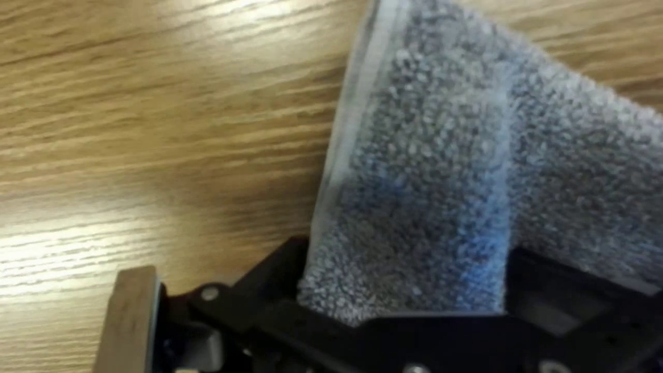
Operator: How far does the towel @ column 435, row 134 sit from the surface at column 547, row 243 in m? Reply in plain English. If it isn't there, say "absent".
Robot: I'd say 0.052 m.
